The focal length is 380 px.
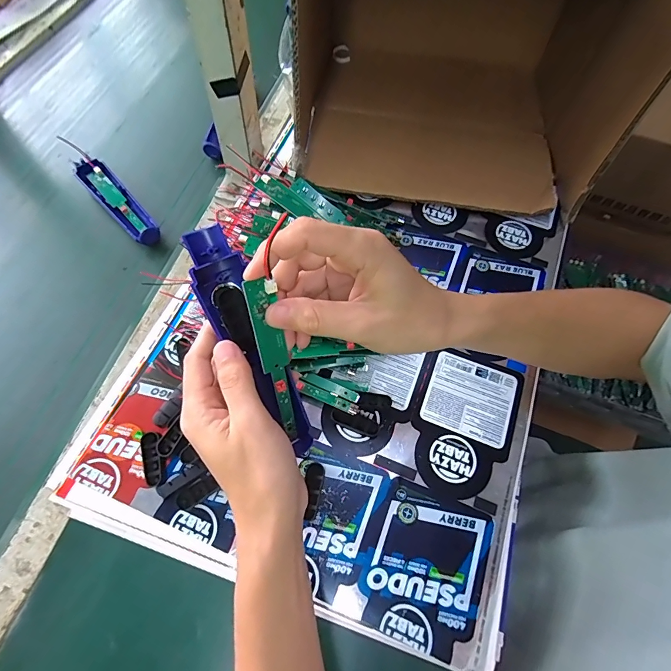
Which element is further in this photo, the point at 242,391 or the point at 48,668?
the point at 48,668

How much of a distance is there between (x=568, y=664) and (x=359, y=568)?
0.527 ft

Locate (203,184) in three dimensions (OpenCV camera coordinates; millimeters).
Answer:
(-182, -208, 527)

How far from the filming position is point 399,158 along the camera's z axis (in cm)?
59.4

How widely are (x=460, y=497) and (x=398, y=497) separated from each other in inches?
2.19

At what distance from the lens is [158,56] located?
63.5cm

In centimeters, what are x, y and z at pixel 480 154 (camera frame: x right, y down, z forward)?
(22.0, -27.2, 57.7)

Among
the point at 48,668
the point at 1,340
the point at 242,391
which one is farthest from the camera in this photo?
the point at 1,340

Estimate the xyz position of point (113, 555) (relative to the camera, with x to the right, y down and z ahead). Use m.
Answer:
(-0.188, 0.187, 0.322)

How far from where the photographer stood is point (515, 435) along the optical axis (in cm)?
36.8

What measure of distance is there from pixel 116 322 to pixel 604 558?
53.9 cm

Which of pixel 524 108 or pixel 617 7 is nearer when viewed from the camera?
pixel 617 7

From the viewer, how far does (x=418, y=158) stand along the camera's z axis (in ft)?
1.940

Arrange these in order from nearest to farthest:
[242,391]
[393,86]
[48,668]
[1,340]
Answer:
[242,391] < [48,668] < [1,340] < [393,86]

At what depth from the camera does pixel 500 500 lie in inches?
13.47

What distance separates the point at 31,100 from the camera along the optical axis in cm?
58.0

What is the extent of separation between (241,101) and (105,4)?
541mm

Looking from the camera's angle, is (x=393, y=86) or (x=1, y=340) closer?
(x=1, y=340)

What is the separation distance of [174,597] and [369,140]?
0.609 metres

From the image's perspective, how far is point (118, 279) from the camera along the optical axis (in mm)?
459

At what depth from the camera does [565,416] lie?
833 mm

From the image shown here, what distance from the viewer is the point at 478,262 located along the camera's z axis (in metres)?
0.455

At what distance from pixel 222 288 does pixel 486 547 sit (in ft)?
0.995
